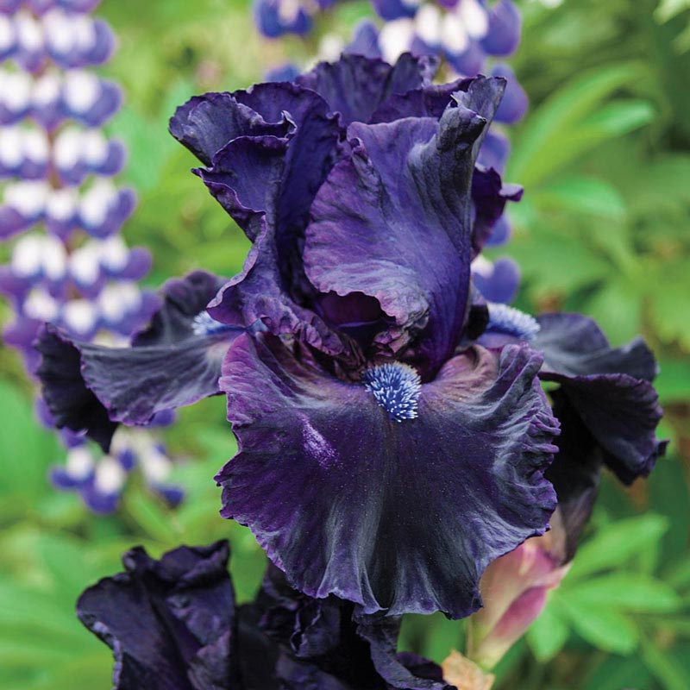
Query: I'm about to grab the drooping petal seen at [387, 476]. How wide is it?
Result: 7.2 centimetres
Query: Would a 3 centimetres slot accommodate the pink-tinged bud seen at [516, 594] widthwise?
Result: yep
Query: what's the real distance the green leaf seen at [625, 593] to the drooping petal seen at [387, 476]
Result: 26.5 centimetres
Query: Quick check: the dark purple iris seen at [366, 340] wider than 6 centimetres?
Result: yep
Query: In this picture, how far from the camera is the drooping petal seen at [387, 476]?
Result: 33.5 centimetres
